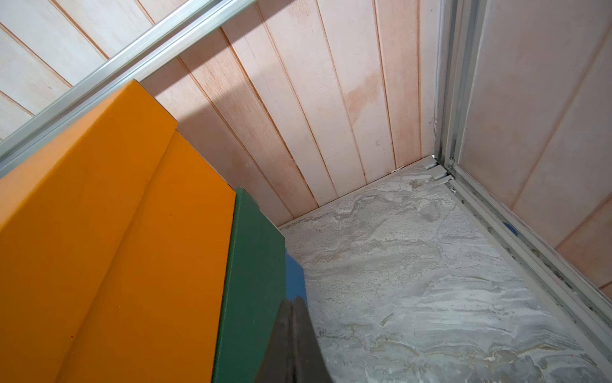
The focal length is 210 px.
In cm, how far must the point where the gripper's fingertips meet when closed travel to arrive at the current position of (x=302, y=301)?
1.6

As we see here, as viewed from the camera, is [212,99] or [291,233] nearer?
[212,99]

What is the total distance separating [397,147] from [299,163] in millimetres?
202

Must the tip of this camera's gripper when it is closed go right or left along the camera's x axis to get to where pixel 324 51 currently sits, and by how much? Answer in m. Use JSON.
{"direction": "right", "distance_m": 0.043}

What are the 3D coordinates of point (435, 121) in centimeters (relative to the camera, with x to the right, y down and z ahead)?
(26.7, -11.9, 40.4)

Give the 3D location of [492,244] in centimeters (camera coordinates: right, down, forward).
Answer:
(29.1, 7.6, 31.3)

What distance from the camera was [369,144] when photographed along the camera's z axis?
418 mm

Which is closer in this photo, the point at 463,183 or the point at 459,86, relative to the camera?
the point at 459,86

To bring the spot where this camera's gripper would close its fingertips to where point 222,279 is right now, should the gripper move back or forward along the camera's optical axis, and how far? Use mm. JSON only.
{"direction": "forward", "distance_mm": 84}

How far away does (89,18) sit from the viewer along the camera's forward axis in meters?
0.246

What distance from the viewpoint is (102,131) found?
123mm

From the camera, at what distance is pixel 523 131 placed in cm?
28.8

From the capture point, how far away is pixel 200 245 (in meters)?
0.170

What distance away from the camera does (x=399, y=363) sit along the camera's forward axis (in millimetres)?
285

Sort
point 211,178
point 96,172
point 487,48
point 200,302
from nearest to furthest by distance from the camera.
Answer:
point 96,172 → point 200,302 → point 211,178 → point 487,48

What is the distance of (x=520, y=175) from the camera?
322mm

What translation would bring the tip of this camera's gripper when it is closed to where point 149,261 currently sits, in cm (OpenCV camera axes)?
(-8.9, -0.9, 3.5)

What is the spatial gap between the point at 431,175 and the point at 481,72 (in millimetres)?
169

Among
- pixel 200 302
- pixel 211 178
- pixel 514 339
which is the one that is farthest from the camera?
pixel 514 339

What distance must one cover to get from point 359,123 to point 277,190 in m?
0.204

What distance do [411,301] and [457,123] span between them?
0.958 feet

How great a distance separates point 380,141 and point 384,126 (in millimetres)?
29

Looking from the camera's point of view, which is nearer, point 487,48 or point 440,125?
point 487,48

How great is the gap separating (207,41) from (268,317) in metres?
0.316

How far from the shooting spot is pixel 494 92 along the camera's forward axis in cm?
30.4

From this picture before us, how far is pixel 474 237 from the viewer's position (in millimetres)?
327

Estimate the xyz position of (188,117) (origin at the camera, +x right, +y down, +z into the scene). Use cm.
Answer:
(-16.5, -10.4, 33.4)
